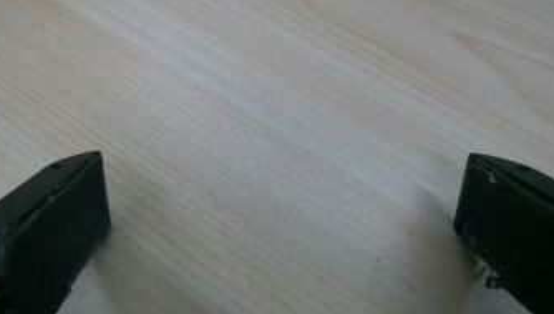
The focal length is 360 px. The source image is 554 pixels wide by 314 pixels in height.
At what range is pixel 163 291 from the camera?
0.09 meters

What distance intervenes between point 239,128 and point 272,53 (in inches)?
1.20

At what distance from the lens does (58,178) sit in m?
0.07

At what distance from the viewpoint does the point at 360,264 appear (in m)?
0.09

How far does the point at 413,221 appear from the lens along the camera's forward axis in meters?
0.10

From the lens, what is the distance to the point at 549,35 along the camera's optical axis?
131 mm

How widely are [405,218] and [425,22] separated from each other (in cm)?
7.4

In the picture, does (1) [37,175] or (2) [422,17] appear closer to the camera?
(1) [37,175]

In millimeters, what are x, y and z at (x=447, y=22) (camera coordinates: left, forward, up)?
(-60, 131, 48)

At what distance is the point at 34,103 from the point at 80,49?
0.079 ft

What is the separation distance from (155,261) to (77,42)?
0.08m

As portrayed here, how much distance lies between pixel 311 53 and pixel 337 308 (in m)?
0.08

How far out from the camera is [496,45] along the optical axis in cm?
12.7

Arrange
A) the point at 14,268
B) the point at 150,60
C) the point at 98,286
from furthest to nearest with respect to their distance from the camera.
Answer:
the point at 150,60 → the point at 98,286 → the point at 14,268

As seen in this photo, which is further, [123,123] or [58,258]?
[123,123]

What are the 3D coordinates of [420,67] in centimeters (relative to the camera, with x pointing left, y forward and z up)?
(-4.7, 12.1, 3.0)

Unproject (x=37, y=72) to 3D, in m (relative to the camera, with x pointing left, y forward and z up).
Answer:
(0.078, 0.110, 0.028)

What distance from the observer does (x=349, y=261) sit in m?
0.09

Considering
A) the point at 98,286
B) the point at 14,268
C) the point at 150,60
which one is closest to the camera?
the point at 14,268

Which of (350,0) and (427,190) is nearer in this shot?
(427,190)

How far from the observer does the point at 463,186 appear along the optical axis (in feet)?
0.28

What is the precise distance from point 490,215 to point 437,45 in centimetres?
7.0

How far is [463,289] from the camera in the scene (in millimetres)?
92
